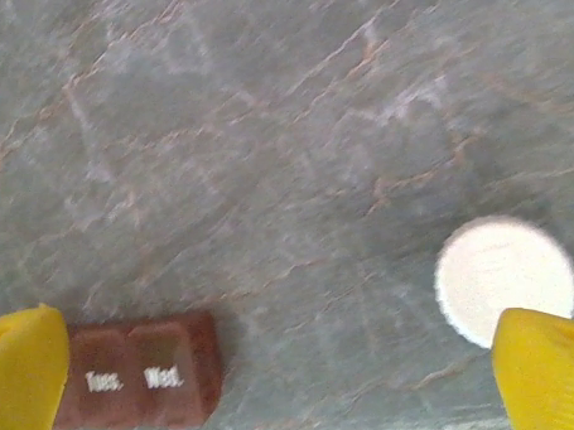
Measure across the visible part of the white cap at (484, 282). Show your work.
Actual span ~ 4.1 cm
Edges: (438, 300), (565, 253)
Span in pixels = sqrt((565 - 438)**2 + (300 - 253)**2) = 135 px
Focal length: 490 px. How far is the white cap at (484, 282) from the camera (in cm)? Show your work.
Depth = focal length * actual span / span in pixels = 490 * 4.1 / 135 = 14.9 cm
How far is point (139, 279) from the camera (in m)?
0.22
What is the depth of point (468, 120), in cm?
17.0
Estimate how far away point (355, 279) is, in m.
0.18
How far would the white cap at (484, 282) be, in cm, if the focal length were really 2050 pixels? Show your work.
Depth = focal length * actual span / span in pixels = 2050 * 4.1 / 135 = 62.3 cm
